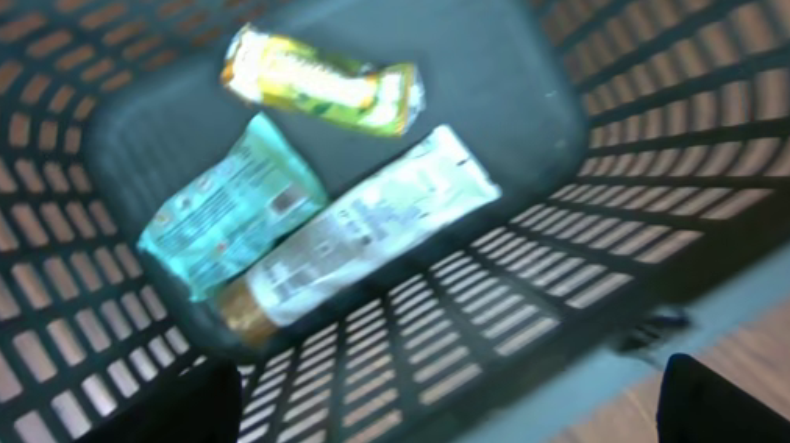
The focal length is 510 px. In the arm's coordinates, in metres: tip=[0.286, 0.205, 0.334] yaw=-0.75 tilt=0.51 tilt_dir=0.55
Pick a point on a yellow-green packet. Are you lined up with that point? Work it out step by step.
Yellow-green packet: at (322, 78)
Where the gripper would land: (381, 263)
Gap right in the image ≈ -0.044 m
Gap up in the image ≈ 0.129 m
Image right, in the arm's axes = (cos(yaw), sin(yaw)) = (cos(-0.75), sin(-0.75)) = (0.732, -0.682)
Image up, in the arm's axes = (-sin(yaw), cos(yaw)) = (0.682, 0.732)
Move = gap right × image right + gap up × image up = -0.044 × (0.732, -0.682) + 0.129 × (0.682, 0.732) = (0.056, 0.124) m
Goal = tip + move = (0.286, 0.205) + (0.056, 0.124) = (0.342, 0.329) m
Distance to move = √(0.056² + 0.124²) = 0.136 m
Lined up (within 0.02 m)? 0.136 ≥ 0.02, so no
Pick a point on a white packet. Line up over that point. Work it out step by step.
White packet: at (369, 226)
Where the gripper would land: (381, 263)
Gap right in the image ≈ -0.009 m
Gap up in the image ≈ 0.026 m
Image right, in the arm's axes = (cos(yaw), sin(yaw)) = (cos(-0.75), sin(-0.75)) = (0.732, -0.682)
Image up, in the arm's axes = (-sin(yaw), cos(yaw)) = (0.682, 0.732)
Move = gap right × image right + gap up × image up = -0.009 × (0.732, -0.682) + 0.026 × (0.682, 0.732) = (0.011, 0.025) m
Goal = tip + move = (0.286, 0.205) + (0.011, 0.025) = (0.297, 0.230) m
Distance to move = √(0.011² + 0.025²) = 0.027 m
Lined up to begin with (within 0.02 m)? 0.027 ≥ 0.02, so no
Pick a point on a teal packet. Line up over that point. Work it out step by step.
Teal packet: at (233, 203)
Where the gripper would land: (381, 263)
Gap right in the image ≈ -0.109 m
Gap up in the image ≈ 0.042 m
Image right, in the arm's axes = (cos(yaw), sin(yaw)) = (cos(-0.75), sin(-0.75)) = (0.732, -0.682)
Image up, in the arm's axes = (-sin(yaw), cos(yaw)) = (0.682, 0.732)
Move = gap right × image right + gap up × image up = -0.109 × (0.732, -0.682) + 0.042 × (0.682, 0.732) = (-0.051, 0.105) m
Goal = tip + move = (0.286, 0.205) + (-0.051, 0.105) = (0.235, 0.310) m
Distance to move = √((-0.051)² + 0.105²) = 0.117 m
Lined up to begin with (within 0.02 m)? 0.117 ≥ 0.02, so no
